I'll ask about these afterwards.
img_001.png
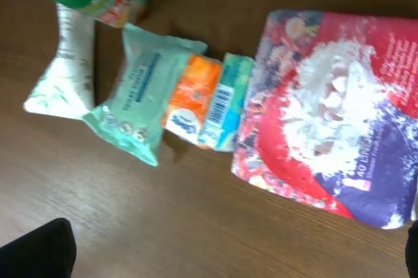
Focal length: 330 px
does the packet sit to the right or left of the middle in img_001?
Left.
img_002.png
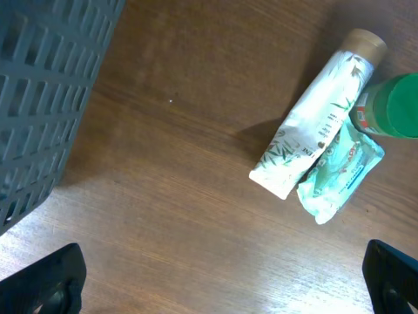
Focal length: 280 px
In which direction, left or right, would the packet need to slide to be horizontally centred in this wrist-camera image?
Left.
